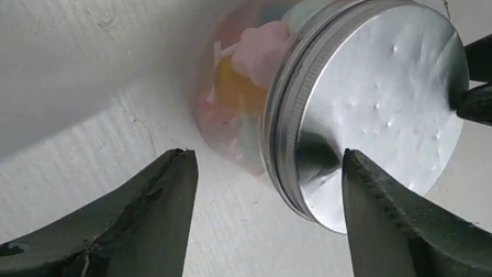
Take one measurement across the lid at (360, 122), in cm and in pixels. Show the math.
Physical span ≈ 7.7 cm
Edge pixels: (314, 220), (417, 4)
Span in the image = √((417 - 314)² + (220 - 4)²) = 239 px
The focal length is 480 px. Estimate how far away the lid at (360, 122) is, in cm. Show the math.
Distance = focal length · physical span / span in the image = 480 · 7.7 / 239 = 15.5 cm
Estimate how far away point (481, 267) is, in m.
0.057
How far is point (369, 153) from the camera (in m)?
0.158
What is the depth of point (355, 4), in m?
0.154
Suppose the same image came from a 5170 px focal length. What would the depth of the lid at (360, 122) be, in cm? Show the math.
Distance = focal length · physical span / span in the image = 5170 · 7.7 / 239 = 166.6 cm
